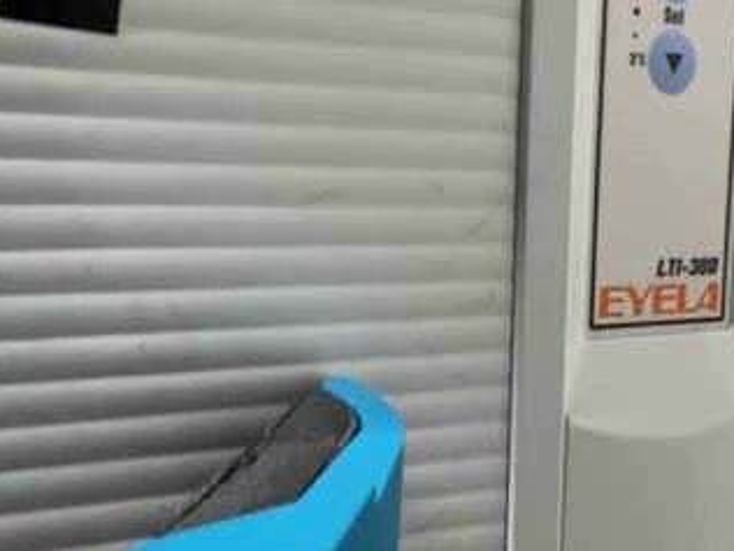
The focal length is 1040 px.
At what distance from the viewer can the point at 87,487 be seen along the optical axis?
0.12 meters

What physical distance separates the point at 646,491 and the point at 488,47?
7.8 cm

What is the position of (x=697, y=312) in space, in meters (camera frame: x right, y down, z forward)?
(0.056, 0.006, 0.177)

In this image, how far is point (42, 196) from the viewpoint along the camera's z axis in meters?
0.12

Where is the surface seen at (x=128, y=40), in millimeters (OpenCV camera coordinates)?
(-29, -29, 131)

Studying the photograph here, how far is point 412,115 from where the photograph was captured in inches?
5.93

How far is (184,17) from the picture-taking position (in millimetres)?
134

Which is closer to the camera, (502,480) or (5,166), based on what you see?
(5,166)

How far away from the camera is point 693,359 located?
0.18 metres

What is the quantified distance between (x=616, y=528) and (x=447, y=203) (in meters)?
0.06

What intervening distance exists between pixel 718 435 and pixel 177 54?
111 millimetres

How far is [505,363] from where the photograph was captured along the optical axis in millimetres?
163

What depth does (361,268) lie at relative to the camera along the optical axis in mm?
148

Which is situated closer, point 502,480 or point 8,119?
point 8,119

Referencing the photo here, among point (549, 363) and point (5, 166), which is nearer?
point (5, 166)

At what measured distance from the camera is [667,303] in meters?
0.17

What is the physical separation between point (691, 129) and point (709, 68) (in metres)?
0.01

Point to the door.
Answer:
(210, 203)
